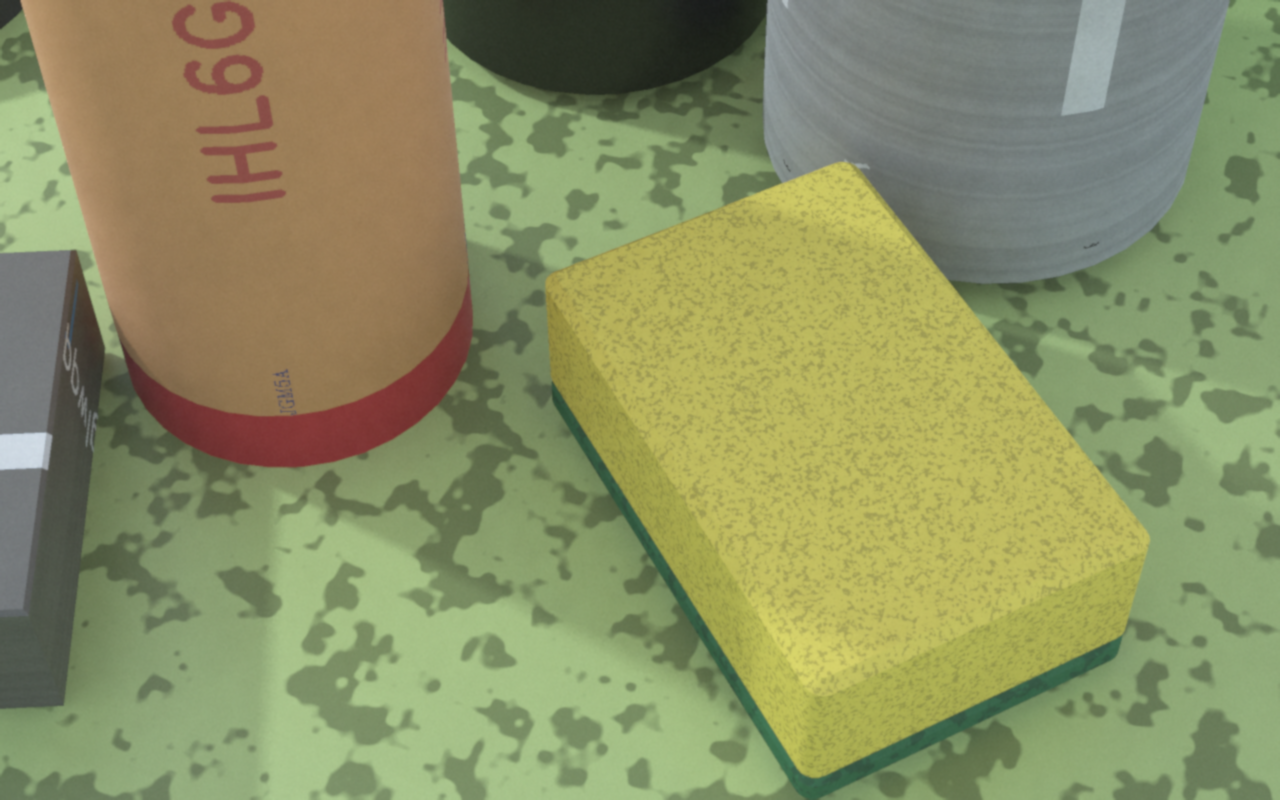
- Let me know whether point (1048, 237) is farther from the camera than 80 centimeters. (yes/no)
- no
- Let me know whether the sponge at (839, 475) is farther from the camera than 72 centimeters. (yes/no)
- no
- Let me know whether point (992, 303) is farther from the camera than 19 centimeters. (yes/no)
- yes
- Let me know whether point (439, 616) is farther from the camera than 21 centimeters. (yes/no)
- yes
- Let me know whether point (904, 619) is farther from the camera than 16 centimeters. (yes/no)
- yes
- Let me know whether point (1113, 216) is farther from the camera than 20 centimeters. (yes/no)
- yes
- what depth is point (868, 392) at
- around 37.8 centimeters
